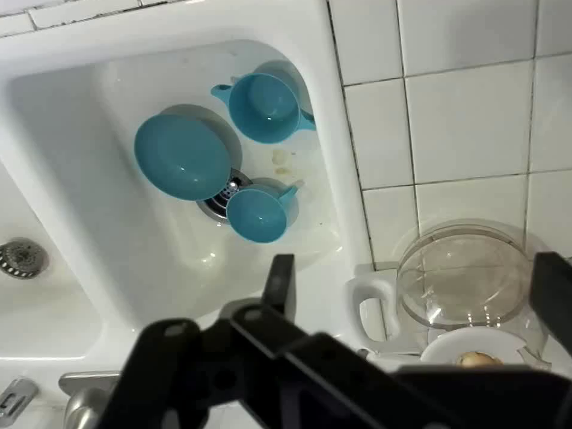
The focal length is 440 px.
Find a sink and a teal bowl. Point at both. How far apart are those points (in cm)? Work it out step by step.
Sink: at (322, 117), depth ≈ 43.4 cm
Teal bowl: at (183, 157), depth ≈ 69.0 cm
Gap across the image ≈ 22.4 cm
Depth gap = 69.0 - 43.4 = 25.6 cm
Straight-line distance = √(gap across the image² + depth gap²) = √(22.4² + 25.6²) = 34.0 cm
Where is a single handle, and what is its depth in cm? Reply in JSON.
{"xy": [256, 215], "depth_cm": 72.3}
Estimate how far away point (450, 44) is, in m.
0.383
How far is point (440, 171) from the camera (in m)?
0.451
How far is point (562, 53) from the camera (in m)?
0.377
